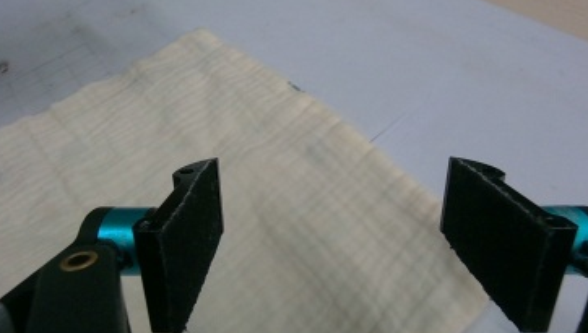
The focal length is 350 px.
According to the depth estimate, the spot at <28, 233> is 8.3 inches from the camera.
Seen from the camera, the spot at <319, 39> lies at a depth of 11.0 inches.
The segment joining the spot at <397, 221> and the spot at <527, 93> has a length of 5.0 inches.
